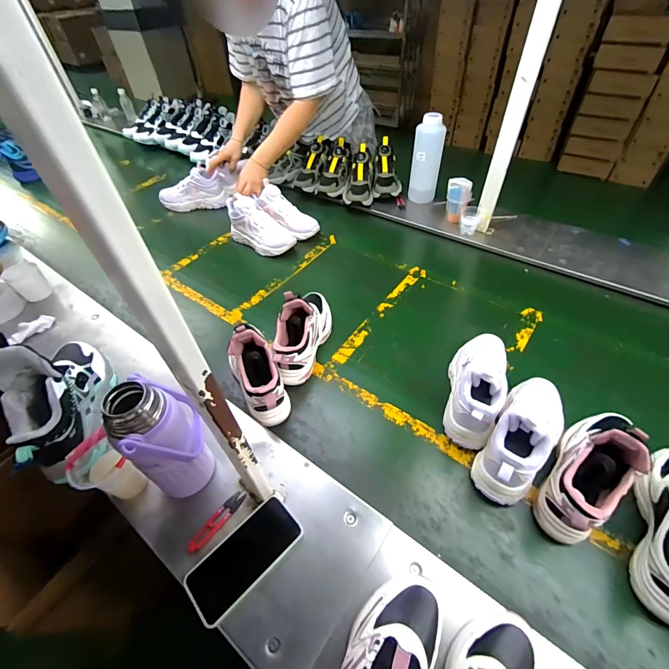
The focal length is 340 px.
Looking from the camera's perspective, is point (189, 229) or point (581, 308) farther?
point (189, 229)

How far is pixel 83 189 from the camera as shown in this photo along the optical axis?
0.546 feet

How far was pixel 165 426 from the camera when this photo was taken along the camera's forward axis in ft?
1.46

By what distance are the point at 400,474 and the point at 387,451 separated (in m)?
0.04

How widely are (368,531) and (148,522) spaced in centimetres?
38.2

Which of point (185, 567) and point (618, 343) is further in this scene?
point (618, 343)

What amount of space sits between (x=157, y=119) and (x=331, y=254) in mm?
1450

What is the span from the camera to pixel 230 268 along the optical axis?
1.09m

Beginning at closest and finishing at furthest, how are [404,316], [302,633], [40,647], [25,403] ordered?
[302,633] → [25,403] → [404,316] → [40,647]

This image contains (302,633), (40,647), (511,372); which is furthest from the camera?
(40,647)

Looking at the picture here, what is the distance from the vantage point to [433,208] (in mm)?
1238

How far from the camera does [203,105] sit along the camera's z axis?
5.642 feet

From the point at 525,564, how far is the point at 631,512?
0.641ft

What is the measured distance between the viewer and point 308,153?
130.8cm

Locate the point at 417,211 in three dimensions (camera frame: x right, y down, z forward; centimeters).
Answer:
(30.6, -45.5, 127.0)

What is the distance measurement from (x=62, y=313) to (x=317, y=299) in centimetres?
71.2

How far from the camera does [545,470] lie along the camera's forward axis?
0.57 meters

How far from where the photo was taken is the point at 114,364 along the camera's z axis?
2.695 ft

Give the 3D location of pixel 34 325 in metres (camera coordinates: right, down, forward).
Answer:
(-0.769, -0.023, 0.878)

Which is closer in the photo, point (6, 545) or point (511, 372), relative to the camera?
point (511, 372)

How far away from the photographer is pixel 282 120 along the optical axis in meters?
1.10

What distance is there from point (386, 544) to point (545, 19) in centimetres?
106.0

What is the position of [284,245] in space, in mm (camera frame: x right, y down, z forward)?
(-156, -278, 1070)
